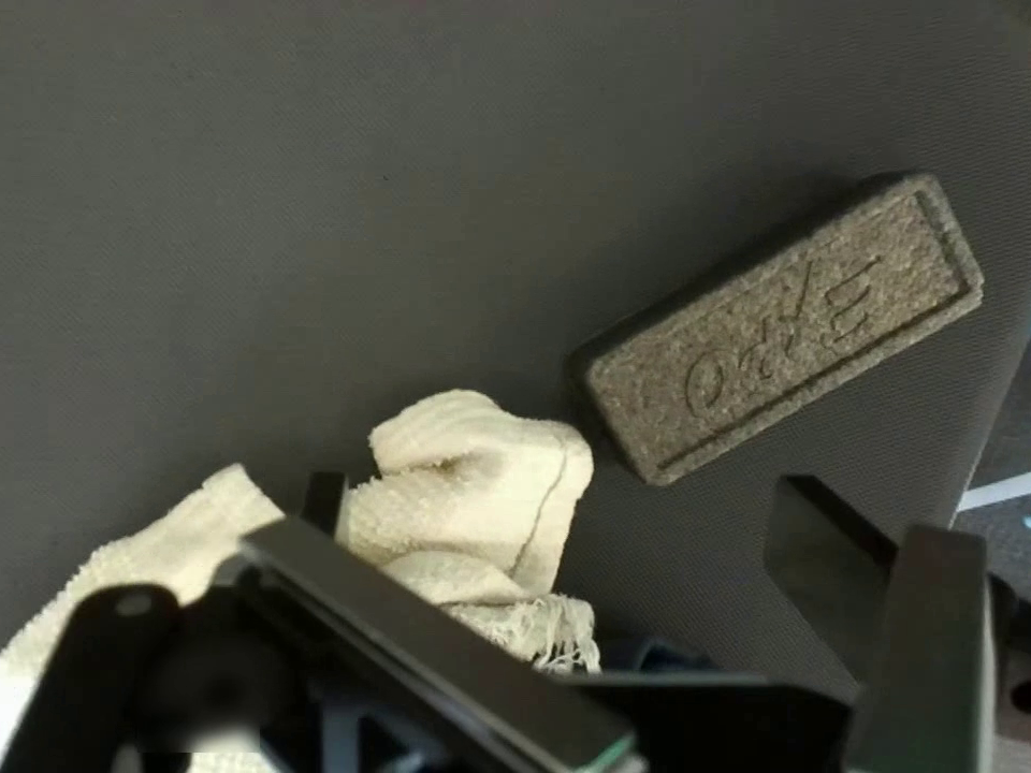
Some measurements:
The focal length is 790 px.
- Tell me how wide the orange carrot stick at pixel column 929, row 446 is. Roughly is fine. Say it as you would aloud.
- orange carrot stick not visible
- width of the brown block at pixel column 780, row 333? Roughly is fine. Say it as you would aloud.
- two inches
